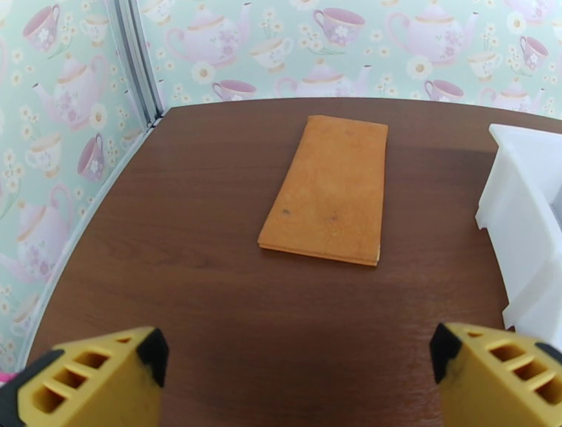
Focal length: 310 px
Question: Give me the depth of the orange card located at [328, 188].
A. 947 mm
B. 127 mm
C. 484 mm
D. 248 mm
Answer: D

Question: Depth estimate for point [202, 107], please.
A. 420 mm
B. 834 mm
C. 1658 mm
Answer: A

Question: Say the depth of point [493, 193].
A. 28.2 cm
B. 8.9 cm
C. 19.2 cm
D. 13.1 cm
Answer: C

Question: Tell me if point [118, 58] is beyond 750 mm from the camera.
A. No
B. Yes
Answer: A

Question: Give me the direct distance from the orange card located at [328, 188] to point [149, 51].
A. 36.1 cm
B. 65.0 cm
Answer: A

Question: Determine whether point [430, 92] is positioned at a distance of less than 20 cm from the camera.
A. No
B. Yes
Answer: A

